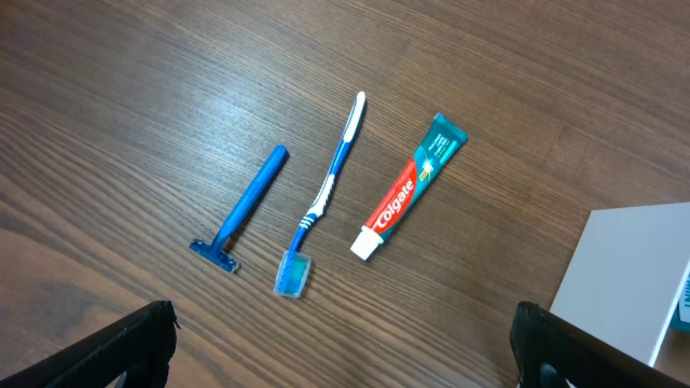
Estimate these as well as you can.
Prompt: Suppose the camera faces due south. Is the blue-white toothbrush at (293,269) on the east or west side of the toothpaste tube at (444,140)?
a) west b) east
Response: b

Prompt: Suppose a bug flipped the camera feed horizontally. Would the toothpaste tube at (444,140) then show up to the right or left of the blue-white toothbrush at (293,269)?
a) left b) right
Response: a

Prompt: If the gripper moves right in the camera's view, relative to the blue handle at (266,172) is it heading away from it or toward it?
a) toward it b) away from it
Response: b

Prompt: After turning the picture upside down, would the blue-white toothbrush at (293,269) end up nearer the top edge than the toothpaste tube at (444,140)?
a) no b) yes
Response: b

